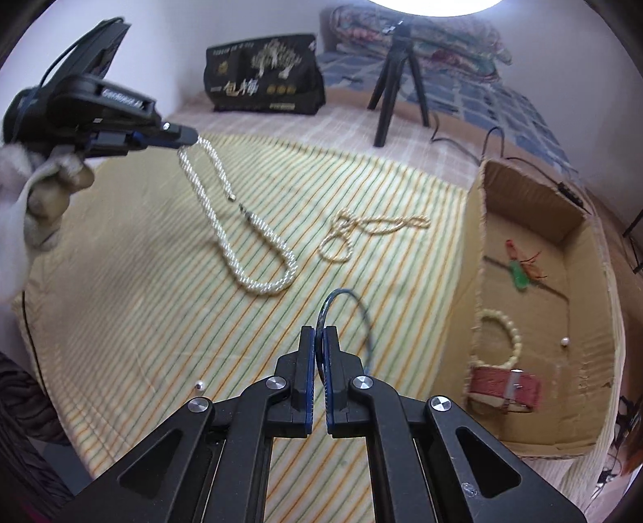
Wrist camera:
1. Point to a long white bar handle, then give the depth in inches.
This photo doesn't show any long white bar handle.
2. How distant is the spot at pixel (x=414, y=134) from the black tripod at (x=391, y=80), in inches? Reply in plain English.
It's about 3.9 inches.
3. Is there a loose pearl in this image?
yes
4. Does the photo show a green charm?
yes
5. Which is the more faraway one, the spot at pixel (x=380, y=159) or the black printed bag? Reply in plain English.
The black printed bag sits farther back.
